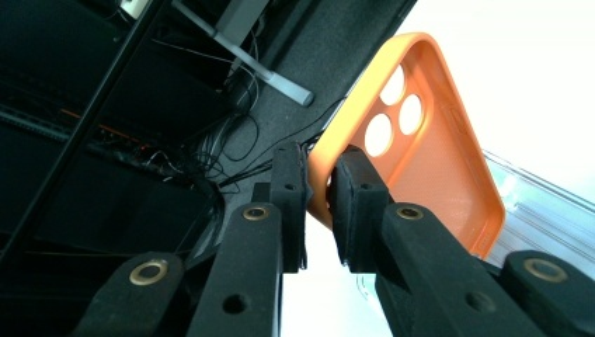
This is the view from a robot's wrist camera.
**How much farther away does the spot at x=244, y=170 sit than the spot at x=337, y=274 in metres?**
1.23 meters.

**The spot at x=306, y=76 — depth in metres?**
1.44 meters.

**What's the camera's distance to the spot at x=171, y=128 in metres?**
1.65 meters.

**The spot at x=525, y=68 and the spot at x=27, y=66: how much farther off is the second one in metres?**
1.03 meters.

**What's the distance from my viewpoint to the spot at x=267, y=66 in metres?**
1.70 meters.

